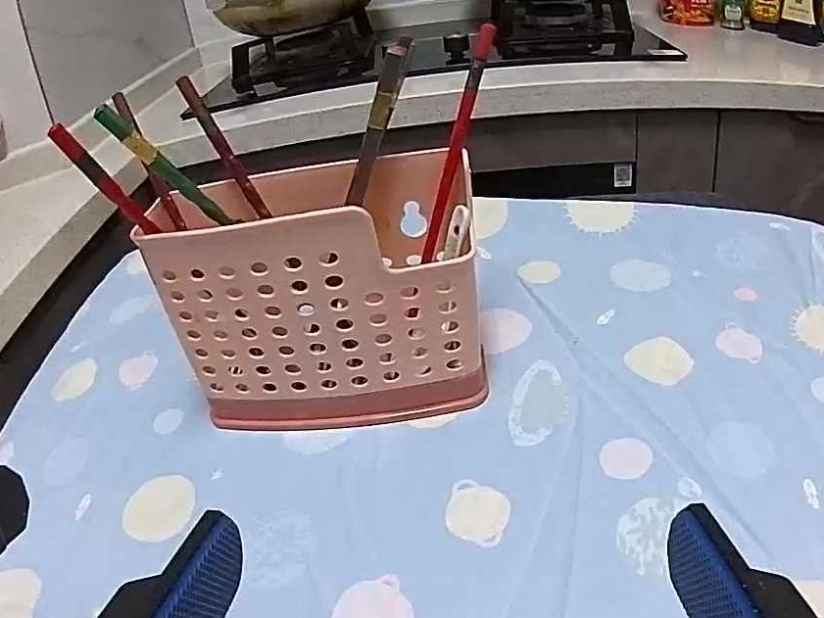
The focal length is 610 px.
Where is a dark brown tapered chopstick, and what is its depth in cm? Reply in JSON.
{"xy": [188, 90], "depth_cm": 29.5}
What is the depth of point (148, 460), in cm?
36.4
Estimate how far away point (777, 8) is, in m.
0.907
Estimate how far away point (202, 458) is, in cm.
36.2
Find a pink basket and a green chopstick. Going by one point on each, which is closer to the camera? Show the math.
Pink basket: pixel (308, 320), depth ≈ 32.6 cm
Green chopstick: pixel (107, 117), depth ≈ 22.9 cm
Comparison: 22.9 < 32.6
Closer to the camera: green chopstick
